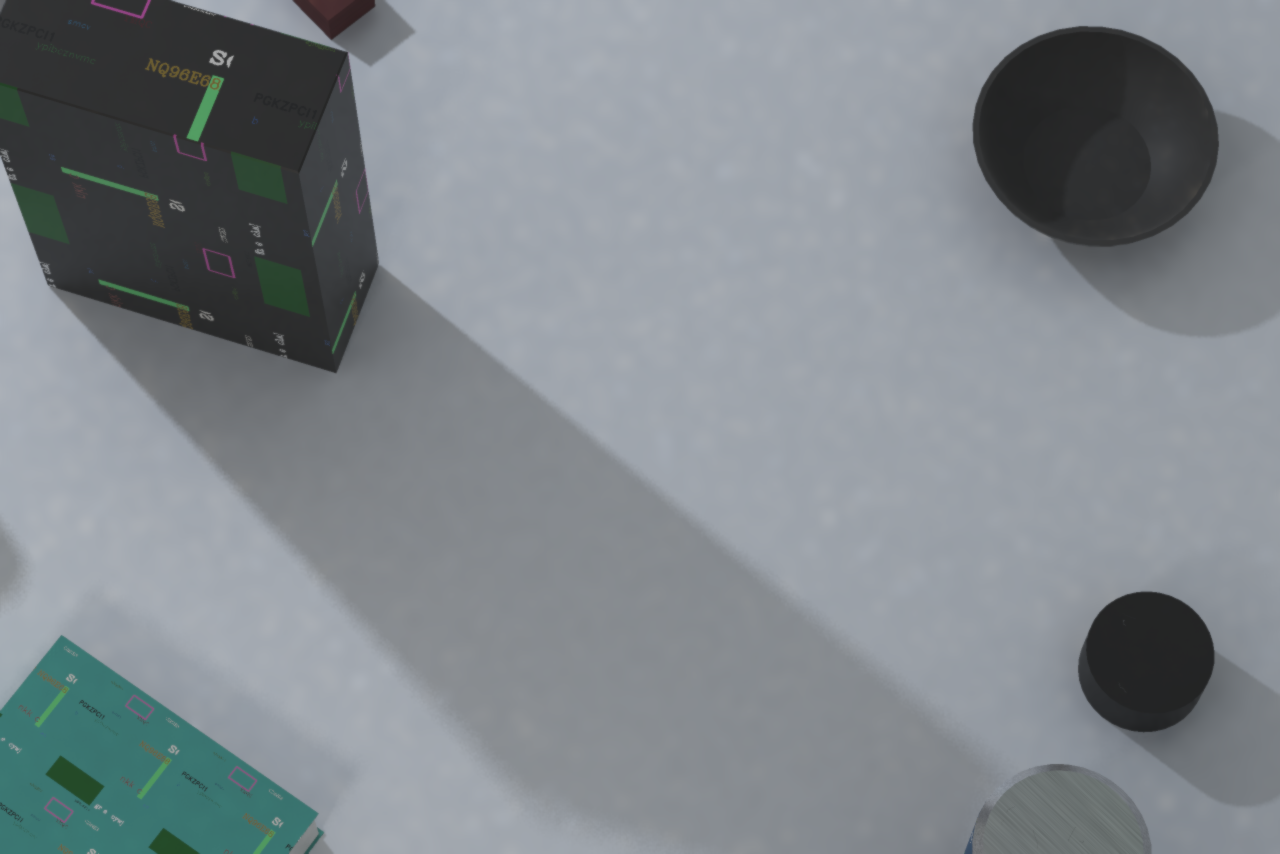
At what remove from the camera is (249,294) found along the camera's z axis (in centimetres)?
152.3

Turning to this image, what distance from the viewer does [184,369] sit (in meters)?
1.579

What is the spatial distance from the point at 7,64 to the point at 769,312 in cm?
38.9

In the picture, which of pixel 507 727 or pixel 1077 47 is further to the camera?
pixel 1077 47

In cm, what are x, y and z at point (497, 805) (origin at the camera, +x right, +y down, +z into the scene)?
(-6.4, 16.9, 150.1)

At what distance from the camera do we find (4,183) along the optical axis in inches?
63.57

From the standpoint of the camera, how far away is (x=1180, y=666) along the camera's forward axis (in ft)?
4.917

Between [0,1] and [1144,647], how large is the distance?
63.8 centimetres

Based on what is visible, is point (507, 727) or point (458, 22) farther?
point (458, 22)

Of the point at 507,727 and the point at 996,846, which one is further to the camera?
the point at 507,727

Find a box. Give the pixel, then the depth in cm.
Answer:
[190, 169], 141.6 cm

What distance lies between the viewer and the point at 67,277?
157.6 cm

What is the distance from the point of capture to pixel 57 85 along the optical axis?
55.06 inches

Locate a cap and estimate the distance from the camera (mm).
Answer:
(1146,661), 1499 mm

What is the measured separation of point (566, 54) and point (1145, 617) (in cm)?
39.8

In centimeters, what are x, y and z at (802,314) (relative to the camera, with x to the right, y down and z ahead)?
(7.7, -5.3, 159.3)

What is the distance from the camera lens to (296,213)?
1.423m

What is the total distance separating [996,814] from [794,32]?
44.5 cm

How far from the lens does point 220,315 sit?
1558 mm
